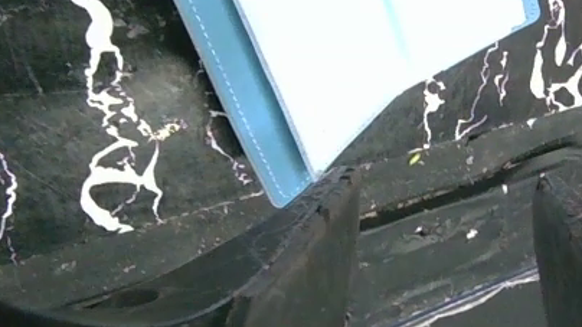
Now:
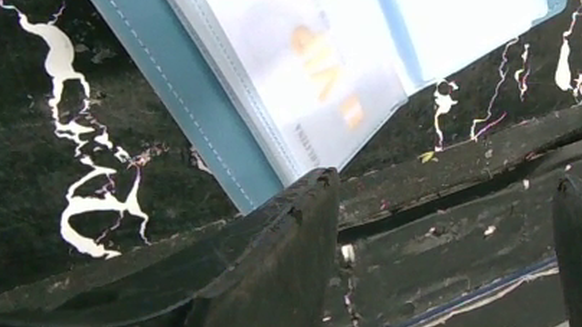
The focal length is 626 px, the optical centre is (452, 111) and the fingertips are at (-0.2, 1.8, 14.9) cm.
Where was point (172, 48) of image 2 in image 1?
[218, 18]
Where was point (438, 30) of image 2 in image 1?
[430, 29]
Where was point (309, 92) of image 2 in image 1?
[322, 71]
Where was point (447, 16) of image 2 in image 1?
[438, 16]
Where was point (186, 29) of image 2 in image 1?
[232, 0]
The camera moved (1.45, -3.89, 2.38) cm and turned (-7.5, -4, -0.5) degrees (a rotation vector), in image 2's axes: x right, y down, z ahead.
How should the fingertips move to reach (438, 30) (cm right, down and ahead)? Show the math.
Same point in image 1: (430, 29)
Lens distortion: small
With the camera's turn undone = (430, 29) rotated by (7.5, 4, 0.5) degrees = (475, -56)
Disparity in y = -56 - 30 = -86 px
Pixels from centre = -56 - 111 = -167 px
Depth = (focal length * move down - pixels from centre * move ahead) / disparity = (626 * (-3.89) - (-167) * 2.38) / (-86) = (-2435.14 - (-397.46)) / (-86) = -2037.68 / (-86) = 23.7 cm
Right of the camera = (x - centre x) * depth / focal length = (438 - 452) * 23.7 / 626 = -0.5 cm
Down from the camera = (y - centre y) * depth / focal length = (30 - 111) * 23.7 / 626 = -3.1 cm
From the fingertips = (right, down, depth) - fingertips = (-0.5, -3.1, 23.7) - (-0.2, 1.8, 14.9) = (-0.3, -4.9, 8.8) cm
Would closing now pinch that exact spot? no
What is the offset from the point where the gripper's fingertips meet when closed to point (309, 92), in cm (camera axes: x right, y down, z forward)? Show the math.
Same point in image 1: (322, 71)
Lens distortion: small
With the camera's turn undone = (322, 71) rotated by (7.5, 4, 0.5) degrees = (366, -12)
Disparity in y = -12 - 92 = -104 px
Pixels from centre = -12 - 111 = -123 px
Depth = (focal length * move down - pixels from centre * move ahead) / disparity = (626 * (-3.89) - (-123) * 2.38) / (-104) = (-2435.14 - (-292.74)) / (-104) = -2142.4 / (-104) = 20.6 cm
Right of the camera = (x - centre x) * depth / focal length = (309 - 452) * 20.6 / 626 = -4.7 cm
Down from the camera = (y - centre y) * depth / focal length = (92 - 111) * 20.6 / 626 = -0.6 cm
From the fingertips = (right, down, depth) - fingertips = (-4.7, -0.6, 20.6) - (-0.2, 1.8, 14.9) = (-4.5, -2.4, 5.7) cm
Would closing now pinch that exact spot? no
